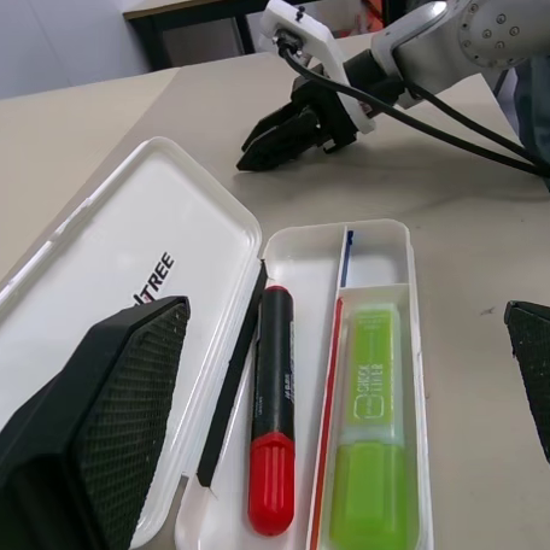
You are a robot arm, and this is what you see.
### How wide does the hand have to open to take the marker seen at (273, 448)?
Approximately 0.7in

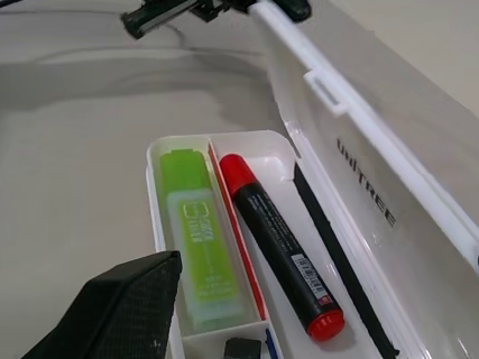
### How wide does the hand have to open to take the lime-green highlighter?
Approximately 0.9in

